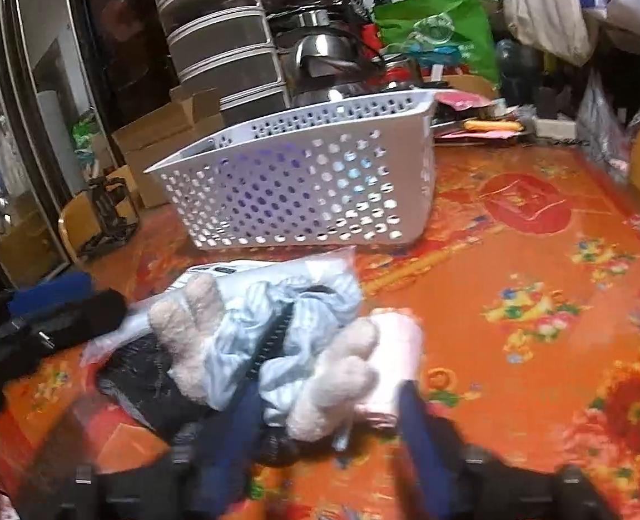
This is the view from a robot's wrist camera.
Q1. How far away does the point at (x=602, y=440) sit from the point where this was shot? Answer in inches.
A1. 4

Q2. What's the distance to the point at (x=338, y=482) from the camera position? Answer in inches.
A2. 6

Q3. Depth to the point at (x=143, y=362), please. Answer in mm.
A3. 209

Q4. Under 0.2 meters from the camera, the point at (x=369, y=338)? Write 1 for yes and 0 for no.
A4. 1

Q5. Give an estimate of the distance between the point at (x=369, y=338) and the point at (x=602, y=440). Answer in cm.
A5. 14

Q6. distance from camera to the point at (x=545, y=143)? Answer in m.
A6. 0.51

